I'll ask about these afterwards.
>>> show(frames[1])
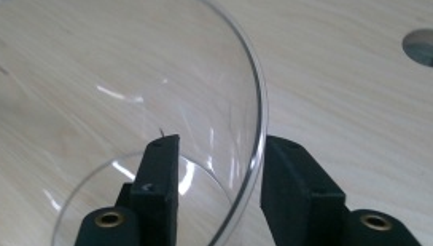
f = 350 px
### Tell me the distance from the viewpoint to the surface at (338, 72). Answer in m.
0.331

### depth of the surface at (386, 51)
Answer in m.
0.341

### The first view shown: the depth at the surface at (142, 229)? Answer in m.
0.072

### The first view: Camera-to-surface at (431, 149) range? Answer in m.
0.282

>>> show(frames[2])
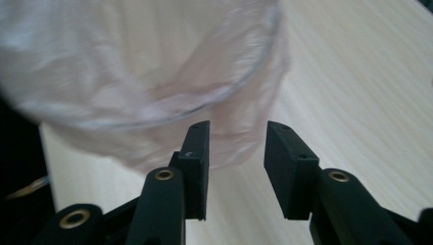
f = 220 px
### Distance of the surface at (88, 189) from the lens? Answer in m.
0.238

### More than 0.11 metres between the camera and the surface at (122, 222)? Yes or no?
No.

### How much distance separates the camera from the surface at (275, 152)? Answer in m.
0.091

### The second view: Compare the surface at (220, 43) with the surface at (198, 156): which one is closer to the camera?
surface at (198, 156)

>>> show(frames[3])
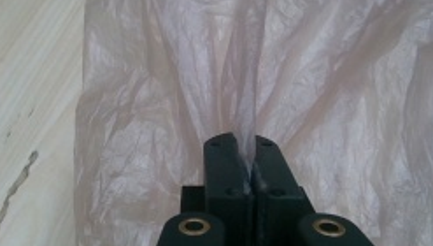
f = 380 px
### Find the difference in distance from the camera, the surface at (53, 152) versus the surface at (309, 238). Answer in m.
0.160

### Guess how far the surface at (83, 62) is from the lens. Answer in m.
0.244

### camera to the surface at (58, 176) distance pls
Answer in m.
0.222

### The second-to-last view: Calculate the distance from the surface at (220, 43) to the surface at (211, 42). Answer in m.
0.013

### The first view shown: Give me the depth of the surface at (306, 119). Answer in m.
0.304

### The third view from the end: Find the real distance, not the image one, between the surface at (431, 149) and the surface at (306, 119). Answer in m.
0.096

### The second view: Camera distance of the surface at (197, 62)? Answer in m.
0.306

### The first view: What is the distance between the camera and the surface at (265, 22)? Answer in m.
0.374

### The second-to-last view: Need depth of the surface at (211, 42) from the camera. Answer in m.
0.319

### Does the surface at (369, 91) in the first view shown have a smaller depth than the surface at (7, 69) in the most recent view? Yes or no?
No.

